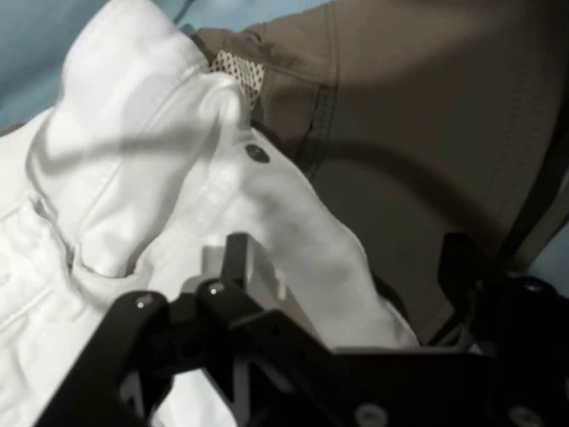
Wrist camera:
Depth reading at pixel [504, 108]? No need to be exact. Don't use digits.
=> sixteen centimetres
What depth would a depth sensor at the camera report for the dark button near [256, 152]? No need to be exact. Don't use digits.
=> sixteen centimetres
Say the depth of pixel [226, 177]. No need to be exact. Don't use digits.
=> fifteen centimetres
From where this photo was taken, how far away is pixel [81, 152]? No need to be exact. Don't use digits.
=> sixteen centimetres
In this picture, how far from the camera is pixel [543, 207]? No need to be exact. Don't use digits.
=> seventeen centimetres
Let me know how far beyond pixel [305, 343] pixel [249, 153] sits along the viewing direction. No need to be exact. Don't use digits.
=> six centimetres
